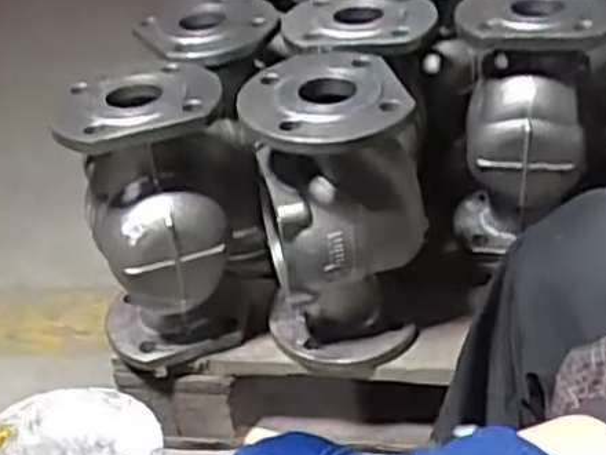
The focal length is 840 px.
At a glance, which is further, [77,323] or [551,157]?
[77,323]

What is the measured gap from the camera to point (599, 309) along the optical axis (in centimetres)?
46.1

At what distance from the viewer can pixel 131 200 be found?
78.0 cm

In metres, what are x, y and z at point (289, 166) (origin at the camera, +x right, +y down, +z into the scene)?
(-0.012, -0.055, 0.764)

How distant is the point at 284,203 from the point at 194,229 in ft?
0.299

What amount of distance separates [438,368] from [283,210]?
0.796 feet

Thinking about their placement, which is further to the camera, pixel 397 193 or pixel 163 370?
pixel 163 370

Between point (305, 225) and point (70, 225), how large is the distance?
625 mm

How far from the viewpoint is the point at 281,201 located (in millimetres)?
759

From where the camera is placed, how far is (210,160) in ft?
3.023

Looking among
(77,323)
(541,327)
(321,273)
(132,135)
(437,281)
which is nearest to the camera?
(541,327)

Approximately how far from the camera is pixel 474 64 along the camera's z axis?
975 millimetres

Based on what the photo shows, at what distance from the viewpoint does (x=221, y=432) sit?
944 mm

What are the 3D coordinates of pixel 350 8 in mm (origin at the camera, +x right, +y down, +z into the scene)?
(50, -229, 890)

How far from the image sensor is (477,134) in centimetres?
91.9

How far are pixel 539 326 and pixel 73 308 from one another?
862 mm

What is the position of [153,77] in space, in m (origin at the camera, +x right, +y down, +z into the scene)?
(-0.138, -0.138, 0.779)

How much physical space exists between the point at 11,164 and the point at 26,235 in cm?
11.4

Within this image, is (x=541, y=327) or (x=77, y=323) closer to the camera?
(x=541, y=327)

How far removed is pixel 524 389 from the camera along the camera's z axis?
48.0cm

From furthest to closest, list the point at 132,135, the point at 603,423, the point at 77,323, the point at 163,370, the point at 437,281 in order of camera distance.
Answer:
the point at 77,323 > the point at 437,281 > the point at 163,370 > the point at 132,135 > the point at 603,423

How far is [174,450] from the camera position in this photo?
3.122ft

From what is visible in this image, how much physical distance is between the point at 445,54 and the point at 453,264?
248 mm
